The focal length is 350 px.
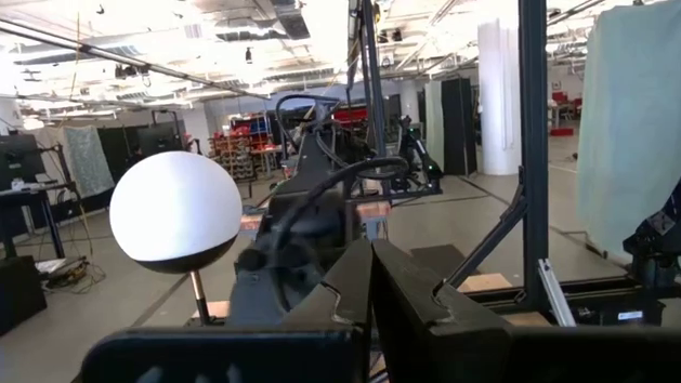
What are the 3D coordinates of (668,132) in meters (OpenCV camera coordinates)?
(2.213, -0.398, 2.320)

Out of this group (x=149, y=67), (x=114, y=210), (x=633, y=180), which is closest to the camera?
(x=114, y=210)

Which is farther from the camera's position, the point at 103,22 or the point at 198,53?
the point at 198,53

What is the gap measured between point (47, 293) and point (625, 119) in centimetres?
514.7

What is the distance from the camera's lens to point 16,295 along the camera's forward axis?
2.859 m

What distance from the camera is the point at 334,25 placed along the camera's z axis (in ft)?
15.740

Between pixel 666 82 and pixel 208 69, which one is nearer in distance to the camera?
pixel 666 82

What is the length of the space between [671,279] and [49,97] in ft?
20.750

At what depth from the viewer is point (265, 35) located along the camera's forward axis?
467.5cm

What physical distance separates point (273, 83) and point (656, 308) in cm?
521.4

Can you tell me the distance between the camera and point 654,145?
2.383 meters

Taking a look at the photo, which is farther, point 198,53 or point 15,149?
point 198,53

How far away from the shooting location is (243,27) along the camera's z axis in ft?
15.063

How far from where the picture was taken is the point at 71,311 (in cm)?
296.1

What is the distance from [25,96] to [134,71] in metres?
1.364

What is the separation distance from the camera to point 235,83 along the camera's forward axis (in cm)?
521.9

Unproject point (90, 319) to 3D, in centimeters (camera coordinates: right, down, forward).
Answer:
(-199.2, 102.3, 277.7)

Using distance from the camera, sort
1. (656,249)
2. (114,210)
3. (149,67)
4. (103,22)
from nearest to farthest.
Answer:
(114,210) < (656,249) < (103,22) < (149,67)

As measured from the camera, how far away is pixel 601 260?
269.4 cm

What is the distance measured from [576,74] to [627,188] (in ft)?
9.801

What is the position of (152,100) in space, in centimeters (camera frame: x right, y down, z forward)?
(-273.8, -133.0, 511.9)

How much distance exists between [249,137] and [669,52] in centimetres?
437.7

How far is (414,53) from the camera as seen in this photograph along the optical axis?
506.6cm
